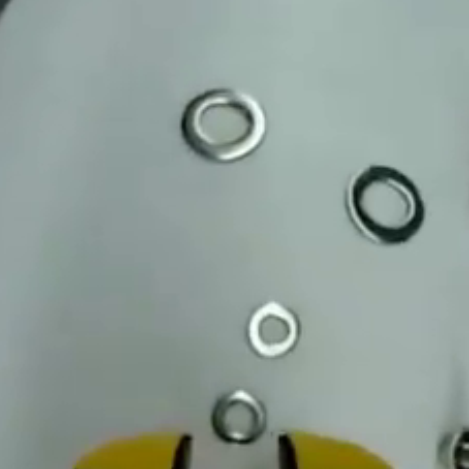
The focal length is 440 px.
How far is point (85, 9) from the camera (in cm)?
20.6
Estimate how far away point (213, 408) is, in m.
0.14
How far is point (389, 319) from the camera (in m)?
0.16
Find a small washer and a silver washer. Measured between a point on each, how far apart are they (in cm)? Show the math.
Small washer: pixel (238, 403), depth: about 14.4 cm
Silver washer: pixel (211, 149), depth: about 17.6 cm
Difference across the image: about 9.4 cm
Depth difference = 17.6 - 14.4 = 3.2 cm
Total distance = sqrt(difference across the image^2 + depth difference^2) = sqrt(9.4^2 + 3.2^2) = 9.9 cm
